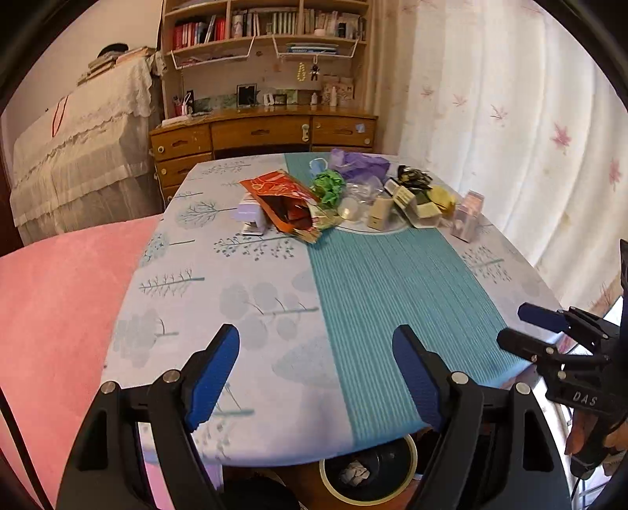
what is distance between the table located at (393, 283) and the spot at (429, 261)
In cm, please. Leave out the unit. Not visible? Then just say "missing".
=> 7.9
Along the viewing direction, how far away is the spot at (380, 93)? In cm, please. Leave out the unit.
=> 97.4
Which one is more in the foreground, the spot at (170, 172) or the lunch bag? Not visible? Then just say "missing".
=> missing
distance camera the orange foil bag
In cm, please. Leave out the unit. Not visible? Then just say "missing".
=> 34.0
